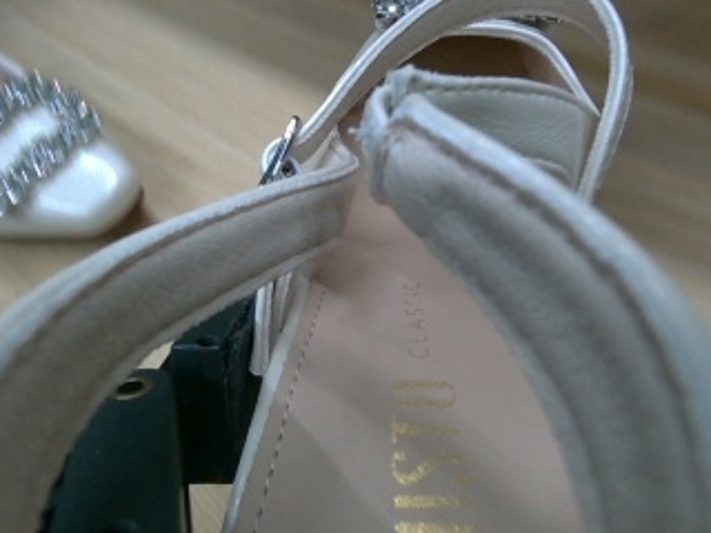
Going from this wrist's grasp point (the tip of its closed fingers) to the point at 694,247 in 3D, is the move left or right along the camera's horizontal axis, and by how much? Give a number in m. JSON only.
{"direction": "right", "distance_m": 0.108}

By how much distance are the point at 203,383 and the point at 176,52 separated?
0.857 ft

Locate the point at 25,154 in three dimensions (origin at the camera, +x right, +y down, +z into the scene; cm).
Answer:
(-12.1, -4.1, 17.6)

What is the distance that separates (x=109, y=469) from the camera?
0.193 feet

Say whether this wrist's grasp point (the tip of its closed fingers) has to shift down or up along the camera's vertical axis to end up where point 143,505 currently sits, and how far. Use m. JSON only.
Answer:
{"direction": "down", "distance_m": 0.021}

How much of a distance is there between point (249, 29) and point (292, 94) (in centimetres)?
7.6

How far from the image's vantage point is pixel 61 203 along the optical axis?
0.175 metres

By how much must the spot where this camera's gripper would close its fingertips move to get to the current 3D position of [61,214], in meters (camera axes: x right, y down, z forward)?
(-0.116, -0.026, 0.063)

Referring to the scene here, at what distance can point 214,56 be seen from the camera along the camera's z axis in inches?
10.79

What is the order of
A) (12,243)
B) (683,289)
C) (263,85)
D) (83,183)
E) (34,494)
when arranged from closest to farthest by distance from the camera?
(34,494), (683,289), (83,183), (12,243), (263,85)

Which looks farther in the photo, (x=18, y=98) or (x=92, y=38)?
(x=92, y=38)

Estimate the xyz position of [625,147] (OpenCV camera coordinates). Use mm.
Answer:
(110, -49, 197)

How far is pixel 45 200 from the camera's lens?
0.175m

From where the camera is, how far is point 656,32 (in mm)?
233

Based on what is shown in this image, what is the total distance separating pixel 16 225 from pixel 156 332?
0.487ft

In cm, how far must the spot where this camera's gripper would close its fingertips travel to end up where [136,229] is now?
13.5

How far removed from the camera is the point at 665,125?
201mm

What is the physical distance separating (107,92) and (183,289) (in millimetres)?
244

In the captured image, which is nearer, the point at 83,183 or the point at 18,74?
the point at 83,183

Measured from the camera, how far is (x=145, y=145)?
0.233m

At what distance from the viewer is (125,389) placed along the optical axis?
73mm

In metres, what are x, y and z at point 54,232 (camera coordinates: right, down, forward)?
(-0.114, -0.013, 0.181)

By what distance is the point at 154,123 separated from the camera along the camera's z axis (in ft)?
0.797

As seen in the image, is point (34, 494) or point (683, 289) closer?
point (34, 494)

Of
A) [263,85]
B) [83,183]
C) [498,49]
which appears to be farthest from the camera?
[263,85]

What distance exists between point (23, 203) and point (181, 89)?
0.114 m

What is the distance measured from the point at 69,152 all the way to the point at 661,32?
0.270m
